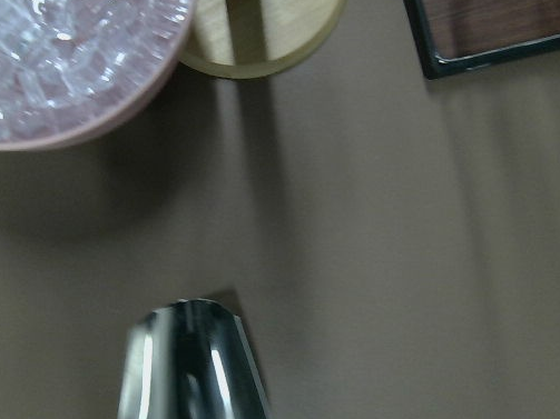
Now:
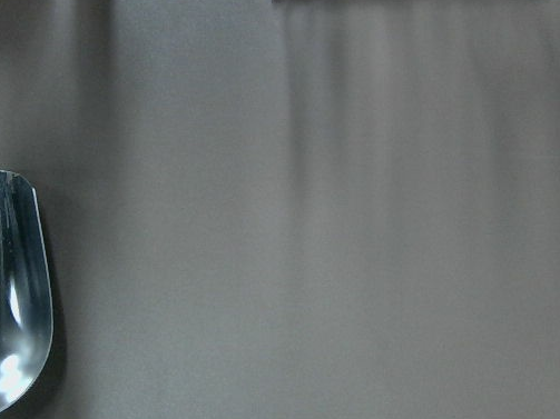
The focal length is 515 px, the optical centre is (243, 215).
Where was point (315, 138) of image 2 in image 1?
[493, 221]
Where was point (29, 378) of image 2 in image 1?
out of view
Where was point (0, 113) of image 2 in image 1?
[189, 244]
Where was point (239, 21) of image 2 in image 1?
[398, 119]
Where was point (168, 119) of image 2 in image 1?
[343, 225]
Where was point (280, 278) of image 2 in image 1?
[480, 369]
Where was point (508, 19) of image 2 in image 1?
out of view
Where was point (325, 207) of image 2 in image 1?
[515, 289]
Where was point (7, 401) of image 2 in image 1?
out of view
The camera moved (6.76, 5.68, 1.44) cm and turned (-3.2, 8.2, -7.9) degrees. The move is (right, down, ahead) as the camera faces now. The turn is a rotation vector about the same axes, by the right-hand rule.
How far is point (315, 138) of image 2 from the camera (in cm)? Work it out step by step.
In image 1: (493, 221)
Lens distortion: small
Corrected for the turn = (493, 221) rotated by (3.2, -8.2, 7.9) degrees = (406, 220)
Parallax in x = 406 - 315 = 91 px
Pixels from centre = 406 - 243 = 163 px
Depth = (focal length * move right - pixels from centre * move ahead) / parallax = (515 * 6.76 - 163 * 1.44) / 91 = (3481.4 - 234.72) / 91 = 3246.68 / 91 = 35.7 cm
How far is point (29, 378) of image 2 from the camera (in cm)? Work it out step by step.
In image 1: out of view, so can't triangulate
Depth: about 29.5 cm
